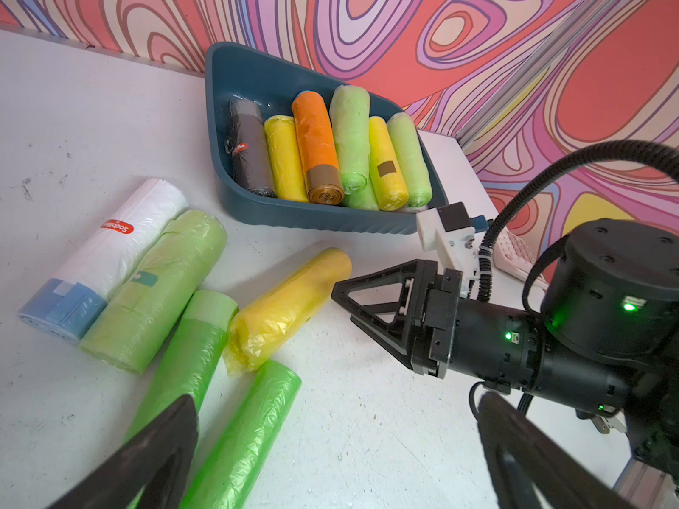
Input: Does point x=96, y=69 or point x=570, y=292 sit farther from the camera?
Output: Point x=96, y=69.
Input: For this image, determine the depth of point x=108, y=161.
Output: 11.8 in.
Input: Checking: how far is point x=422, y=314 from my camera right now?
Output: 8.2 in.
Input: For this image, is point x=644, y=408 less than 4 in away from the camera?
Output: No.
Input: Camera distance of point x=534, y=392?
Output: 8.2 in.
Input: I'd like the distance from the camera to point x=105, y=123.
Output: 12.5 in.
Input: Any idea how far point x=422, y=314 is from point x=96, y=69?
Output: 18.1 in.
